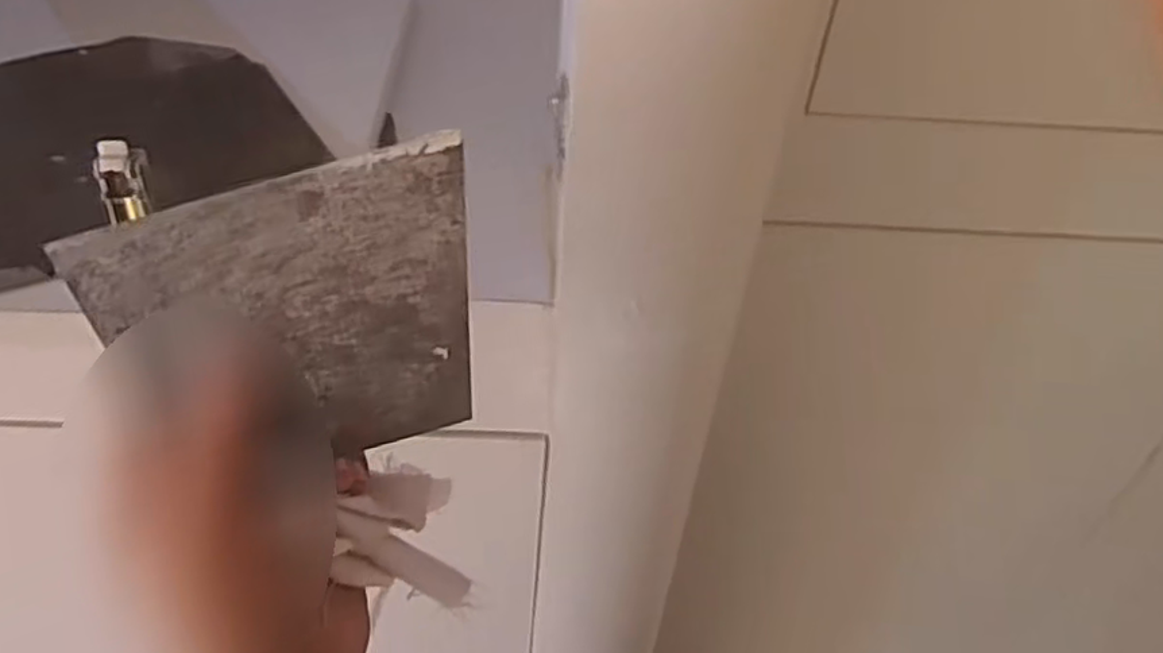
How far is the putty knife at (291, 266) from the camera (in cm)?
30.0
